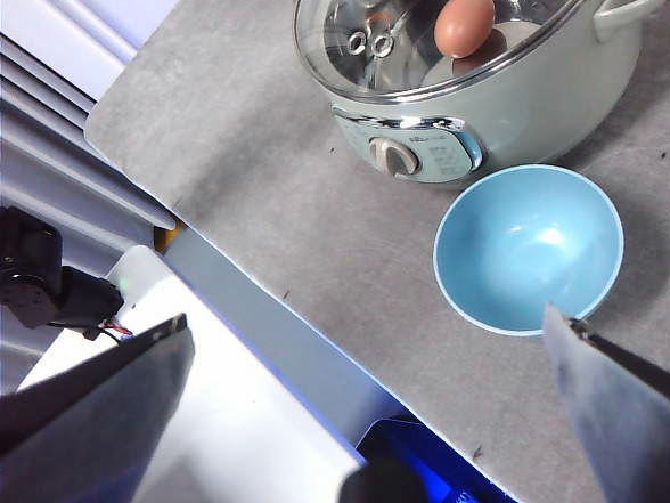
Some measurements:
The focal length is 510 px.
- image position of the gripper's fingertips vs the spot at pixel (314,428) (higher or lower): higher
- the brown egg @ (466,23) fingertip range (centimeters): 33.3
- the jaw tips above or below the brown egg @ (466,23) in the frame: below
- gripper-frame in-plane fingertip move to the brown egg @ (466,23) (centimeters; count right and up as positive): (7.3, 7.5)
